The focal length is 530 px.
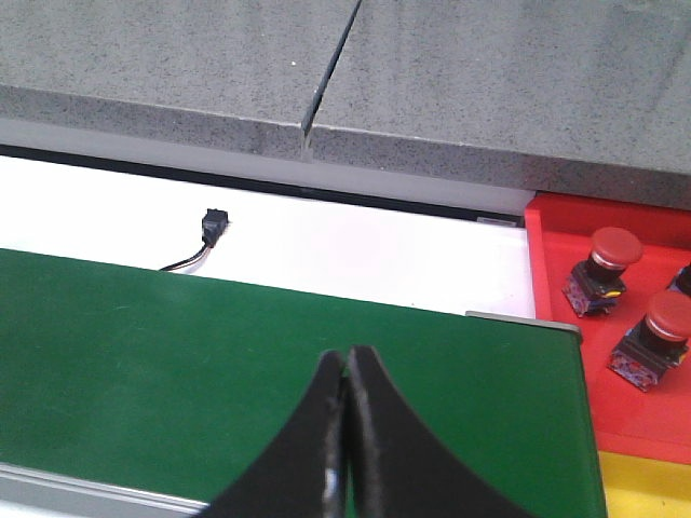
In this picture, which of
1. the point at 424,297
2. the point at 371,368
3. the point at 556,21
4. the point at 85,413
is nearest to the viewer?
the point at 371,368

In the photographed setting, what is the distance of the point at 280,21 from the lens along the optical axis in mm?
628

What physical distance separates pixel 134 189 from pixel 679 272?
518 mm

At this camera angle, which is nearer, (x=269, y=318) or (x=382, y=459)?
(x=382, y=459)

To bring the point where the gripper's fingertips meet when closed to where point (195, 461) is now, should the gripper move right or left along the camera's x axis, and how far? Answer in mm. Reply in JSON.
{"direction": "left", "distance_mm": 84}

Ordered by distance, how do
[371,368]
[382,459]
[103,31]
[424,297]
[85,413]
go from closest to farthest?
[382,459], [371,368], [85,413], [424,297], [103,31]

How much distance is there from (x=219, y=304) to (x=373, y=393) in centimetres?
29.2

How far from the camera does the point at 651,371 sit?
0.390 meters

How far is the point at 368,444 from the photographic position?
7.7cm

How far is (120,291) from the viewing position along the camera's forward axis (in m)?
0.374

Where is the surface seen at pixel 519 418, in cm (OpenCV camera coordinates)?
(10.6, 10.2, 31.9)

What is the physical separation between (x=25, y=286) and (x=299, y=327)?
0.195m

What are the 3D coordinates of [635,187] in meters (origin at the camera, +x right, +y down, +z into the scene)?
(0.254, -0.052, 0.465)

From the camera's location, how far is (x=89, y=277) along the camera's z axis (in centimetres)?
38.1

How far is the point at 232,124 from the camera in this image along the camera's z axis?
1.612ft

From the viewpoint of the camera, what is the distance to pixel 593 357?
0.425m

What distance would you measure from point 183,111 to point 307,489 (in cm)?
47.6

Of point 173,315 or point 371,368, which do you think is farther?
point 173,315

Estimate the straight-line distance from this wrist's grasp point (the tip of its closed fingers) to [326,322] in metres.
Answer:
0.246

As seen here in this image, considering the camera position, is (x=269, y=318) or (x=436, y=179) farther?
(x=436, y=179)

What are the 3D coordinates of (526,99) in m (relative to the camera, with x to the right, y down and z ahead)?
(0.180, -0.143, 0.522)

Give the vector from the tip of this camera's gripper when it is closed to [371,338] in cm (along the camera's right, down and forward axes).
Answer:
(1.7, 2.9, 23.7)

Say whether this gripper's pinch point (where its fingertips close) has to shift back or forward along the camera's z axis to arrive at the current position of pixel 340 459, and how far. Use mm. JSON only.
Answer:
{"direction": "back", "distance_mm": 40}

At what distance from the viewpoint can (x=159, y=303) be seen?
368 millimetres

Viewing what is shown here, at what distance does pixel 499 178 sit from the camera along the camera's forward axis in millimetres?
484

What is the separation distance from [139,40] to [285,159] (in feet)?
0.743

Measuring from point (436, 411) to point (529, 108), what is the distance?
323mm
